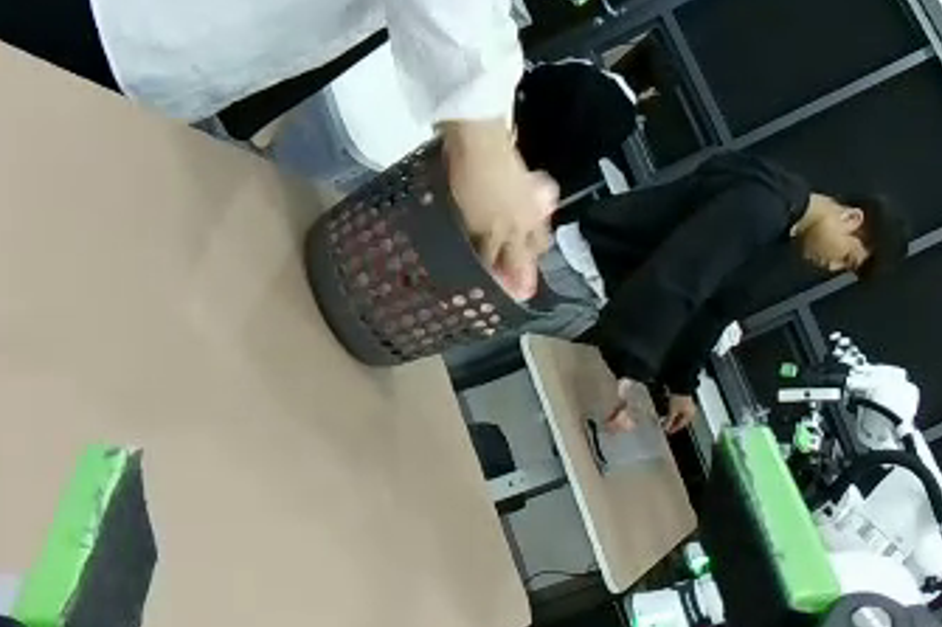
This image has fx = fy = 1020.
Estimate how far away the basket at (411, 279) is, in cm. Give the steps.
Physical size ≈ 20.5 cm
Opposite edges: (357, 188), (449, 352)
Size in the image = √((449 - 357)² + (352 - 188)²) = 188 px
Distance = focal length · physical size / size in the image = 1020 · 20.5 / 188 = 111.2 cm
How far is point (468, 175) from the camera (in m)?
0.898
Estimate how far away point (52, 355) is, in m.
0.671
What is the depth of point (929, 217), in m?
3.636
